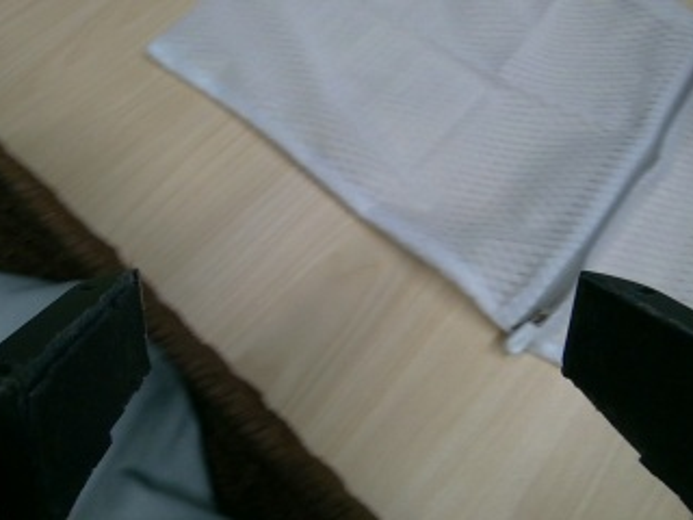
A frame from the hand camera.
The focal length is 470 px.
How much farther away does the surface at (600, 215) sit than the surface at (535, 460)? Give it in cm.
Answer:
5.4 centimetres
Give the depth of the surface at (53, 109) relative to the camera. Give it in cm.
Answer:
29.7 centimetres
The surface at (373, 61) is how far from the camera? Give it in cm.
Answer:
32.6 centimetres
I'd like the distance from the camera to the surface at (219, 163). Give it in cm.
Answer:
29.0 centimetres
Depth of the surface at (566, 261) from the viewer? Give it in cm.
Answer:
28.4 centimetres
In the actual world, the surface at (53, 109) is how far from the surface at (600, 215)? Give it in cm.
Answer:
35.8 centimetres
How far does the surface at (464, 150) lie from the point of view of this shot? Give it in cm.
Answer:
30.6 centimetres
